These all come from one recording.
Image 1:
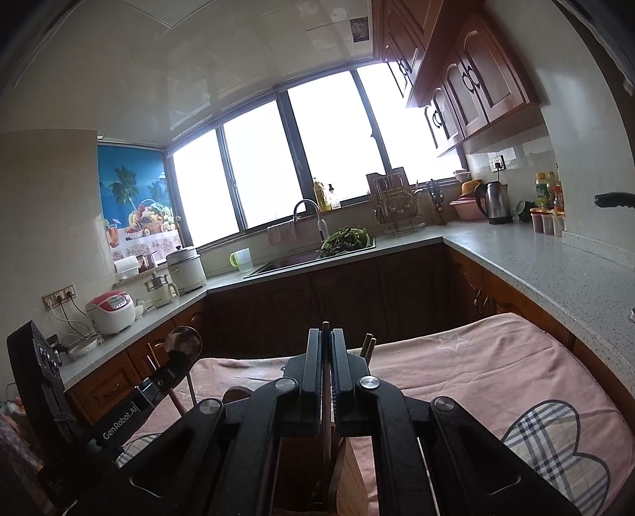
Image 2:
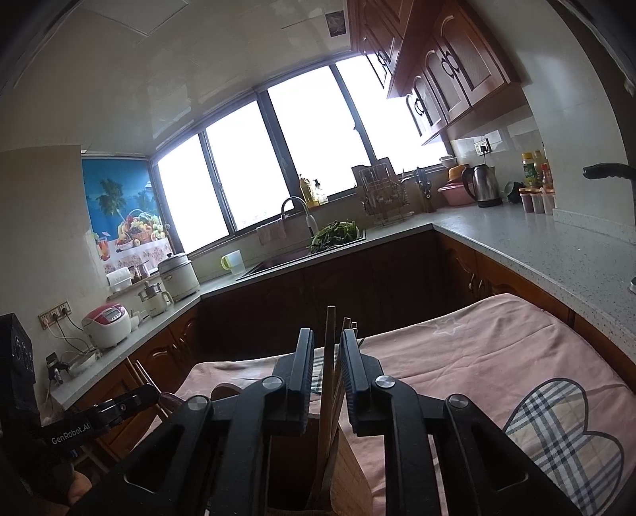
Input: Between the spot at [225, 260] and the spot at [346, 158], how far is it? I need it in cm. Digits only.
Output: 120.8
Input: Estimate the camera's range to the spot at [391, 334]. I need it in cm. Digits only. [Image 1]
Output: 129.6
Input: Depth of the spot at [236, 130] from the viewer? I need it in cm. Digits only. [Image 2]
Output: 183.0
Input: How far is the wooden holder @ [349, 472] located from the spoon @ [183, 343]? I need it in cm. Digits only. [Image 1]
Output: 16.6
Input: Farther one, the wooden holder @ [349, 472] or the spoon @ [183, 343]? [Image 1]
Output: spoon
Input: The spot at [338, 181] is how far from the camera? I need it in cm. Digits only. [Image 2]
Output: 183.3
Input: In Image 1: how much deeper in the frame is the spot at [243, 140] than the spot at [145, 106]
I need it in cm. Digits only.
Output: 75.6
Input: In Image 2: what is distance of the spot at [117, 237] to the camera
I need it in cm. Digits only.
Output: 146.3
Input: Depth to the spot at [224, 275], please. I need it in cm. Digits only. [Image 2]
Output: 188.9
